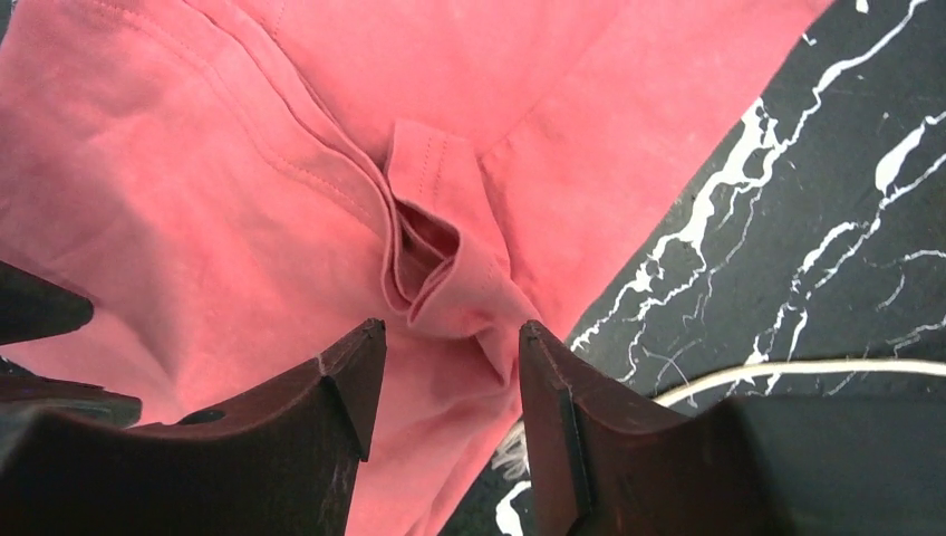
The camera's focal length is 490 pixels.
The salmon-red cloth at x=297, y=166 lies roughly 8.6 centimeters from the fingertips.
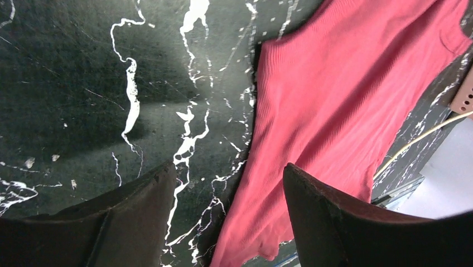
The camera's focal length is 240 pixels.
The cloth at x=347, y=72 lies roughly 16.5 centimeters from the fingertips.
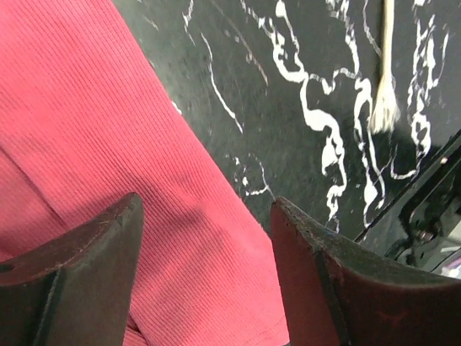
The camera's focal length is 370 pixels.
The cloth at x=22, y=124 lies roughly 7.4 centimeters from the fingertips.
